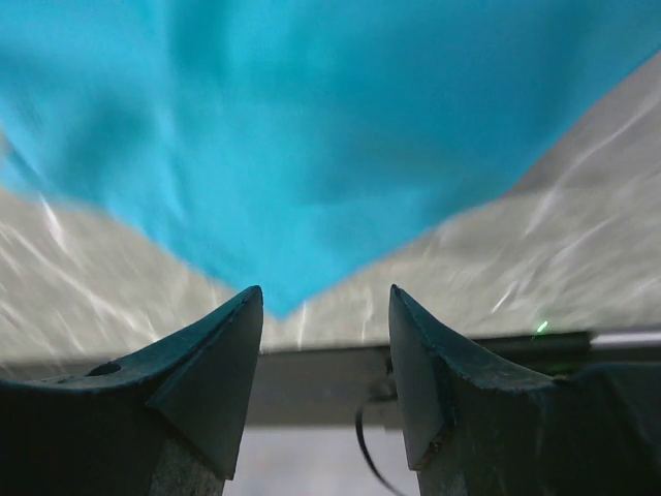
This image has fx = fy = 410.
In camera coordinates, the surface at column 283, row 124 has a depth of 5.8 in.
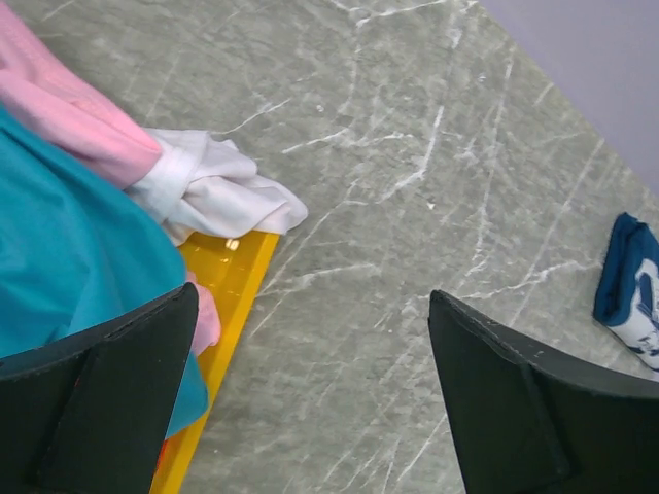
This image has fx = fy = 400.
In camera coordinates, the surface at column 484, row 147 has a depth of 21.1 in.
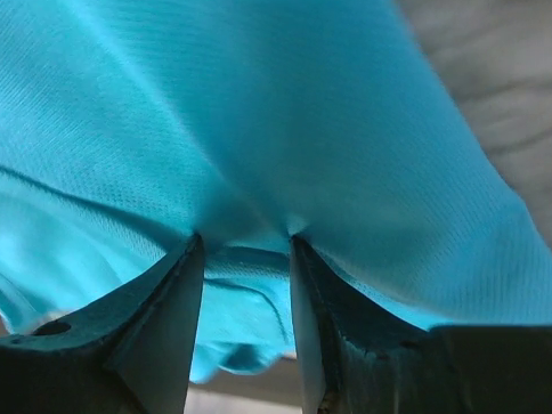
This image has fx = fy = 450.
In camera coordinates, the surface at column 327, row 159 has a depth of 4.3 in.
